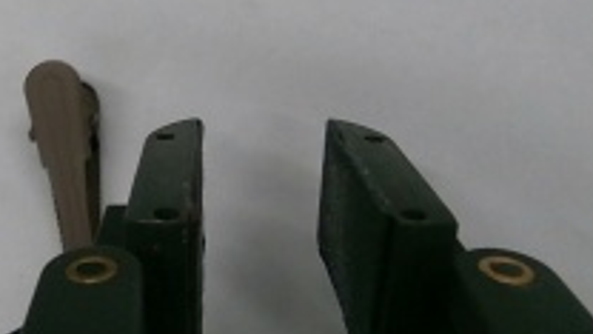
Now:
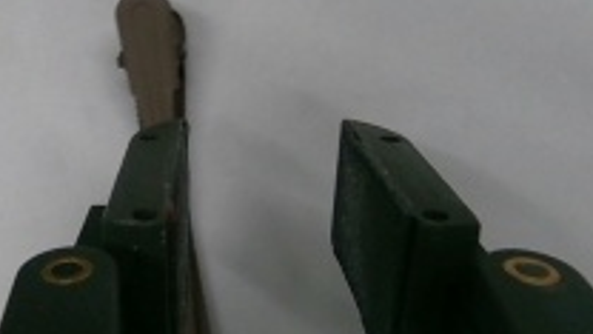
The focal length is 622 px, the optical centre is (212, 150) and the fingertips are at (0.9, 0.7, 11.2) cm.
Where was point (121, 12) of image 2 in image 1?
[29, 85]
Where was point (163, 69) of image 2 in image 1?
[75, 139]
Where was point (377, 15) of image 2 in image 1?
[288, 78]
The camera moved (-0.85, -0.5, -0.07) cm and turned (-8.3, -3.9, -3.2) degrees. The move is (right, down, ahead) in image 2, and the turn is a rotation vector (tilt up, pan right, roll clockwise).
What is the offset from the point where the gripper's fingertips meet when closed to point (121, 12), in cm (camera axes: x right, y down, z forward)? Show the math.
Same point in image 1: (29, 85)
Lens distortion: small
Without the rotation = (29, 85) rotated by (8.3, 3.9, 3.2) degrees = (76, -15)
Shift in x = 76 - 121 = -45 px
Pixels from centre = 76 - 212 = -136 px
Depth = (focal length * move right - pixels from centre * move ahead) / shift = (622 * (-0.85) - (-136) * (-0.07)) / (-45) = (-528.7 - 9.52) / (-45) = -538.22 / (-45) = 12.0 cm
Right of the camera = (x - centre x) * depth / focal length = (121 - 212) * 12.0 / 622 = -1.8 cm
Down from the camera = (y - centre y) * depth / focal length = (12 - 150) * 12.0 / 622 = -2.7 cm
From the fingertips = (right, down, depth) - fingertips = (-1.8, -2.7, 12.0) - (0.9, 0.7, 11.2) = (-2.7, -3.4, 0.8) cm
If I closed now, would that point be between the fingertips? no
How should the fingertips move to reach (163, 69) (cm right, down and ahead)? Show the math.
Same point in image 1: (75, 139)
Lens distortion: small
Without the rotation = (75, 139) rotated by (8.3, 3.9, 3.2) degrees = (121, 42)
Shift in x = 121 - 163 = -42 px
Pixels from centre = 121 - 212 = -91 px
Depth = (focal length * move right - pixels from centre * move ahead) / shift = (622 * (-0.85) - (-91) * (-0.07)) / (-42) = (-528.7 - 6.37) / (-42) = -535.07 / (-42) = 12.7 cm
Right of the camera = (x - centre x) * depth / focal length = (163 - 212) * 12.7 / 622 = -1.0 cm
Down from the camera = (y - centre y) * depth / focal length = (69 - 150) * 12.7 / 622 = -1.7 cm
From the fingertips = (right, down, depth) - fingertips = (-1.0, -1.7, 12.7) - (0.9, 0.7, 11.2) = (-1.9, -2.4, 1.5) cm
If I closed now, would that point be between the fingertips? no
